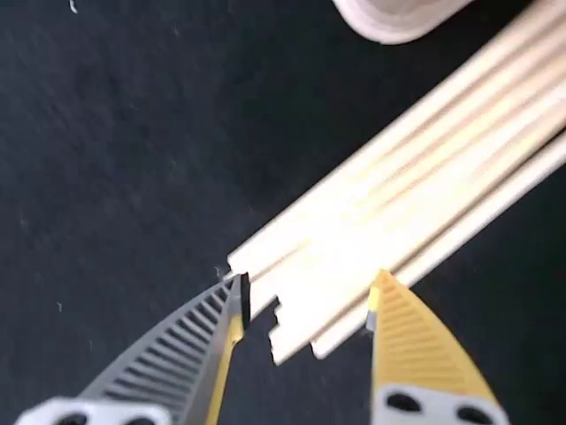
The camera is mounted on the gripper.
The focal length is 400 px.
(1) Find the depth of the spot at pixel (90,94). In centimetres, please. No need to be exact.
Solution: 15
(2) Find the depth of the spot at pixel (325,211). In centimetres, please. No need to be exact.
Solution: 14
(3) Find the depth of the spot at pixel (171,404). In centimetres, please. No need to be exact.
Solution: 7
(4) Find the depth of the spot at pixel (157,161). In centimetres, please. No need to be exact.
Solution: 15
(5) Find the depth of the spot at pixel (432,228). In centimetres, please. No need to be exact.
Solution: 14
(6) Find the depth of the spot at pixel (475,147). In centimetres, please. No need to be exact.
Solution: 13
